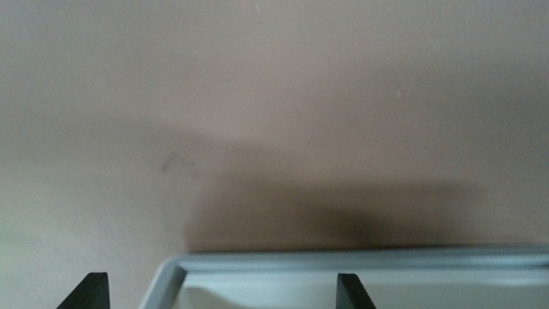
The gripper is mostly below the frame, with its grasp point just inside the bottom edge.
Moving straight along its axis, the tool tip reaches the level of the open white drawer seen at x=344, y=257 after 11.0 cm.
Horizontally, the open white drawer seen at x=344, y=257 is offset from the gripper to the right.
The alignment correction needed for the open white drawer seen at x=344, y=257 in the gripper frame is 8.0 cm right and 2.5 cm down.
